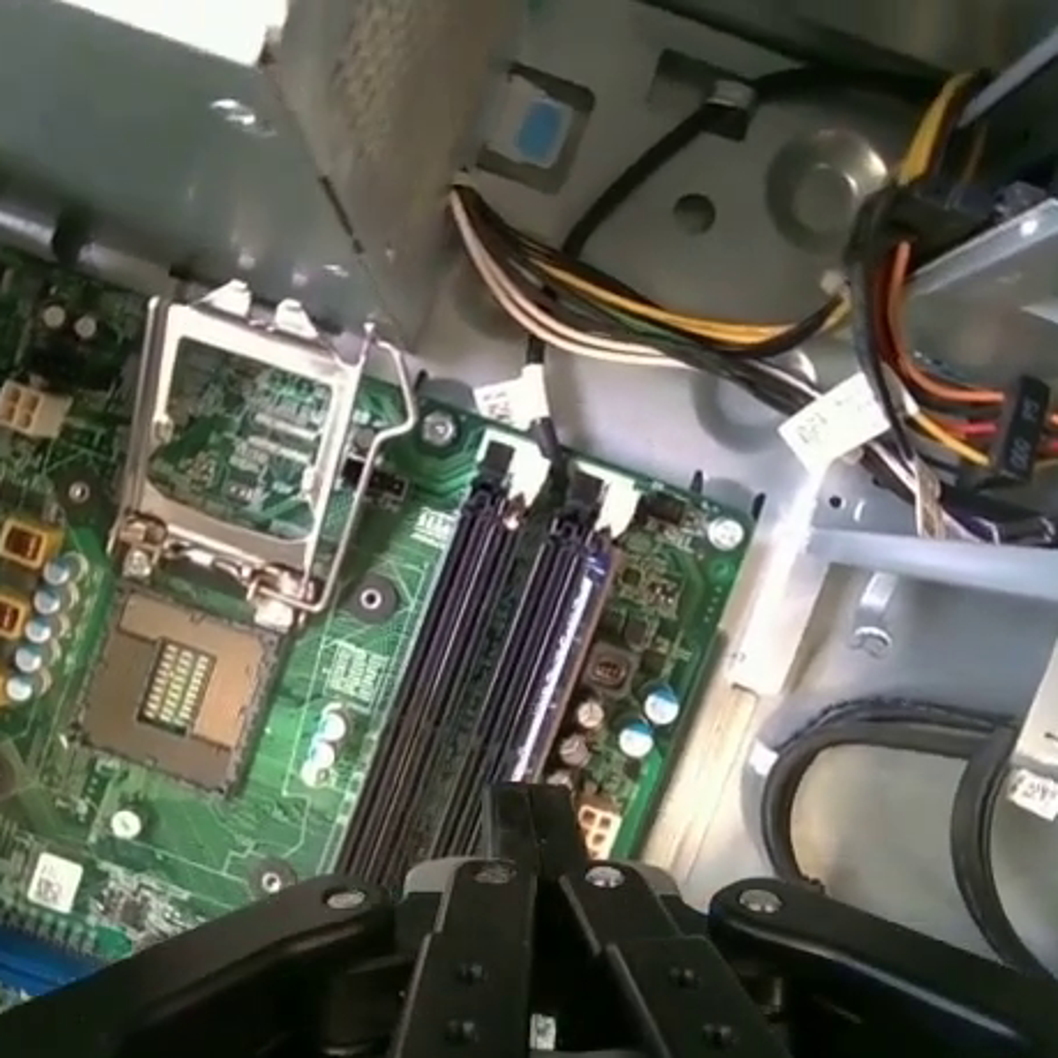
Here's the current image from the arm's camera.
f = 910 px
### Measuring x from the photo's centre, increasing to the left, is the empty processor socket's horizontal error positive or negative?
positive

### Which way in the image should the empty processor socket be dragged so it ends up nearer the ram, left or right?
right

